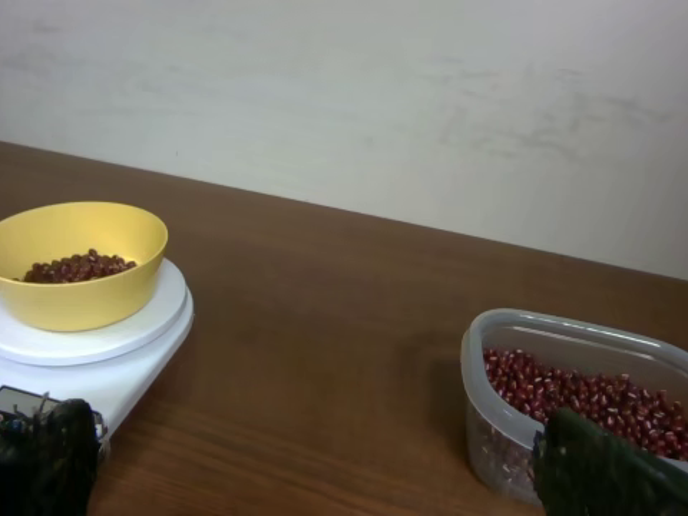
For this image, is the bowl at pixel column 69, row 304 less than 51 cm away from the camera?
Yep.
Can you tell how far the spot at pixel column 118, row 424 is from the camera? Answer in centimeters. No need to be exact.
Its depth is about 27 cm.
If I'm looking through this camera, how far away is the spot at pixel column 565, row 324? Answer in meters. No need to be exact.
Around 0.33 m.
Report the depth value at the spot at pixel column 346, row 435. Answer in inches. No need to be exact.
I'd estimate 12 in.
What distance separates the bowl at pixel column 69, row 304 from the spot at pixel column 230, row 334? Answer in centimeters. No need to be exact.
13 cm or so.
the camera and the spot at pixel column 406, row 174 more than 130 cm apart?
Nope.
